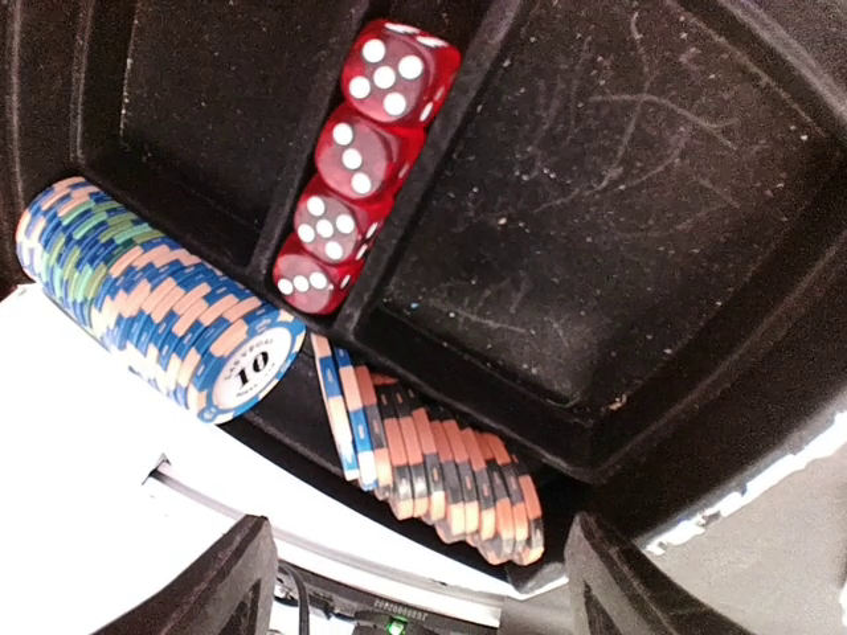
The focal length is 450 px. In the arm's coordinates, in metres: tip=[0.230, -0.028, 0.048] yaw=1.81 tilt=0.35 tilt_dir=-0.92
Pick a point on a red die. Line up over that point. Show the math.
Red die: at (399, 73)
Spot straight below the gripper: (428, 521)
Gap right in the picture ≈ -0.011 m
Gap up in the picture ≈ 0.091 m
Picture right, in the arm's axes = (cos(yaw), sin(yaw)) = (cos(1.81), sin(1.81)) = (-0.237, 0.972)
Picture up, in the arm's axes = (-sin(yaw), cos(yaw)) = (-0.972, -0.237)
Move = gap right * picture right + gap up * picture up = -0.011 * (-0.237, 0.972) + 0.091 * (-0.972, -0.237) = (-0.086, -0.032) m
Target = tip + move = (0.230, -0.028) + (-0.086, -0.032) = (0.144, -0.060) m
Length of the move = sqrt((-0.086)^2 + (-0.032)^2) = 0.092 m
Lined up already (within 0.02 m)? 0.092 >= 0.02, so no
